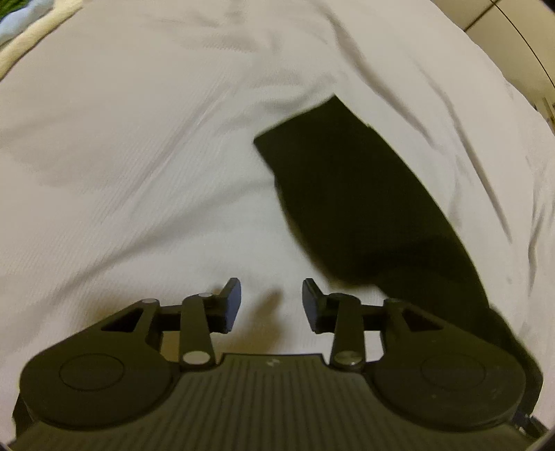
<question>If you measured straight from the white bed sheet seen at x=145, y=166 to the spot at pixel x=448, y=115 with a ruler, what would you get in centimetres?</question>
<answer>about 42.1 centimeters</answer>
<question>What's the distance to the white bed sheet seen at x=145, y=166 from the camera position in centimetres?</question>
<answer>about 16.9 centimeters</answer>
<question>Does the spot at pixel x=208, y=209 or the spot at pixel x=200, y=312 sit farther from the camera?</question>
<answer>the spot at pixel x=208, y=209</answer>
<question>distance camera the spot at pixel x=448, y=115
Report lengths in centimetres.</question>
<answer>about 32.2 centimeters</answer>
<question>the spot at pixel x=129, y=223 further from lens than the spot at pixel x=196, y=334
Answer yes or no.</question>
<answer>yes</answer>
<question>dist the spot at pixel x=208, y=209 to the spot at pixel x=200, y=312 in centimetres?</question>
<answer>about 10.6 centimeters</answer>
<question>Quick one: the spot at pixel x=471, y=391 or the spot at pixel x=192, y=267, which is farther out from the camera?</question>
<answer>the spot at pixel x=192, y=267</answer>
